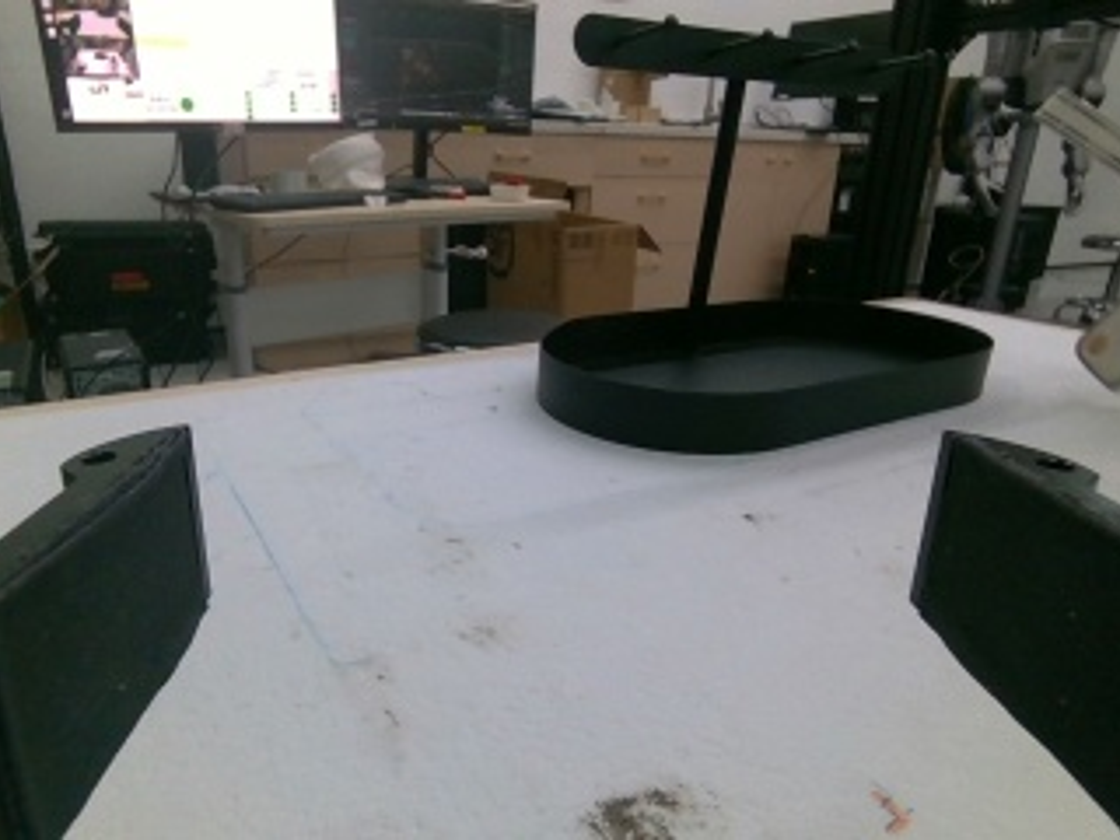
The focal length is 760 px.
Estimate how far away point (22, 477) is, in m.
0.35
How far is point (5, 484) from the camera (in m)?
0.34
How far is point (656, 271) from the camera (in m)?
2.70
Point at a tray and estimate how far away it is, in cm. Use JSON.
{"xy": [764, 369], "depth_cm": 54.0}
